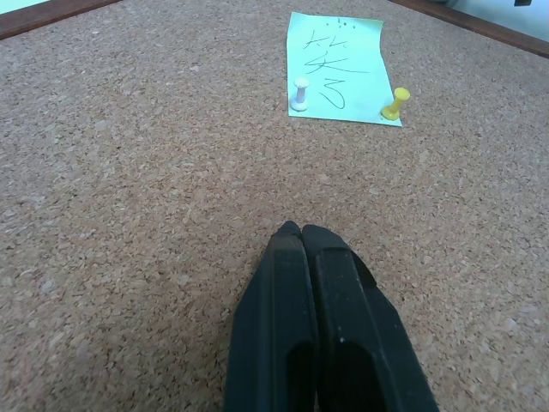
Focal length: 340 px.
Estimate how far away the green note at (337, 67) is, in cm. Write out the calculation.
Physical size ≈ 5.2 cm
Edge pixels: (287, 63), (386, 72)
Apparent size = sqrt((386 - 287)^2 + (72 - 63)^2) = 99 px
Distance = focal length * physical size / apparent size = 340 * 5.2 / 99 = 17.9 cm
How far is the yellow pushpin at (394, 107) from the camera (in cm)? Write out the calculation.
Physical size ≈ 1.4 cm
Edge pixels: (387, 118), (406, 89)
Apparent size = sqrt((406 - 387)^2 + (118 - 89)^2) = 35 px
Distance = focal length * physical size / apparent size = 340 * 1.4 / 35 = 13.6 cm
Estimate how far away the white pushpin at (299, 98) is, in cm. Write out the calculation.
Physical size ≈ 1.4 cm
Edge pixels: (299, 111), (300, 77)
Apparent size = sqrt((300 - 299)^2 + (111 - 77)^2) = 34 px
Distance = focal length * physical size / apparent size = 340 * 1.4 / 34 = 14.0 cm
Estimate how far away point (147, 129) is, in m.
0.130
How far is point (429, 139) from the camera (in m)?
0.145
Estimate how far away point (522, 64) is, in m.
0.197
